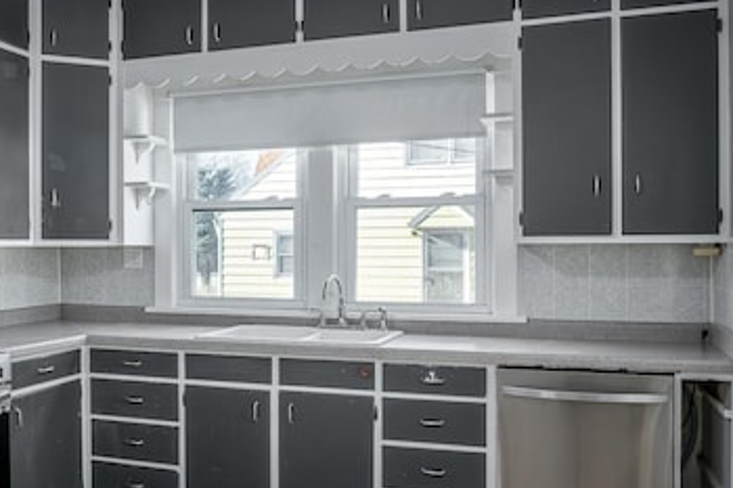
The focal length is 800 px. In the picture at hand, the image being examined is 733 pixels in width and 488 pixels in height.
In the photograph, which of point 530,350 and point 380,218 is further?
point 380,218

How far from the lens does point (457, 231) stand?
13.0 feet

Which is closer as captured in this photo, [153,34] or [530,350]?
[530,350]

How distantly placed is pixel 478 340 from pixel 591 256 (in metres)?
0.64

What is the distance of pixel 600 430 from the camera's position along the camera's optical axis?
3135 millimetres

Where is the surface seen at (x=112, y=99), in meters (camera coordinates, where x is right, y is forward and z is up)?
(-1.32, 4.04, 0.75)

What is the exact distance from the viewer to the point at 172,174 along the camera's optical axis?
14.1 ft

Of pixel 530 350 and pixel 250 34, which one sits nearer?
pixel 530 350

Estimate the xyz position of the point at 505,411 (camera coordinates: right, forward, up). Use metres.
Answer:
(0.55, 3.23, -0.67)

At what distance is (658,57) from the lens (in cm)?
340

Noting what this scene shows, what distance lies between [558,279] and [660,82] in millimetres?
953

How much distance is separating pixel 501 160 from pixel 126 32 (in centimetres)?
202

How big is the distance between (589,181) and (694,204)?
1.34 ft

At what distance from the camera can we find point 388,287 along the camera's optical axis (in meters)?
4.04

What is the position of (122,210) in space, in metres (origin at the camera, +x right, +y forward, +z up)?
(-1.27, 4.05, 0.17)

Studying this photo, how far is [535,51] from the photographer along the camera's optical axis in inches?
139

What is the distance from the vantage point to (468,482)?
3296 millimetres

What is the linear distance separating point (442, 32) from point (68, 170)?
1.96 meters

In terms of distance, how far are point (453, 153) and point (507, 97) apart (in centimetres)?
37

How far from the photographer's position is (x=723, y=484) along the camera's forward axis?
10.1 ft

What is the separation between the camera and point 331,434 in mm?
3440
